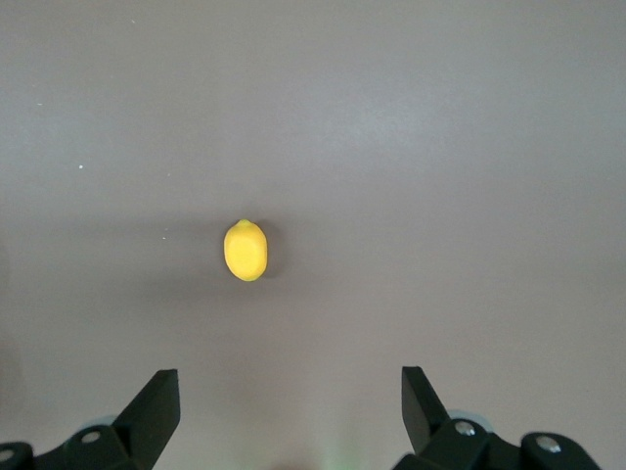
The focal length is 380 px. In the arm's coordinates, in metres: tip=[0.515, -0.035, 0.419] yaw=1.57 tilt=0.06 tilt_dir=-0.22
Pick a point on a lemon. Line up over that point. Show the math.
Lemon: at (245, 240)
Spot straight below the gripper: (309, 227)
Error right in the image ≈ -0.089 m
Error up in the image ≈ -0.010 m
Image right, in the arm's axes = (cos(yaw), sin(yaw)) = (cos(1.57), sin(1.57)) = (0.001, 1.000)
Image up, in the arm's axes = (-sin(yaw), cos(yaw)) = (-1.000, 0.001)
Move = error right × image right + error up × image up = -0.089 × (0.001, 1.000) + (-0.010) × (-1.000, 0.001) = (0.010, -0.089) m
New position = tip + move = (0.515, -0.035) + (0.010, -0.089) = (0.525, -0.124) m
Distance to move = √(0.010² + (-0.089)²) = 0.090 m
Lined up before the move (within 0.02 m)? 0.090 ≥ 0.02, so no
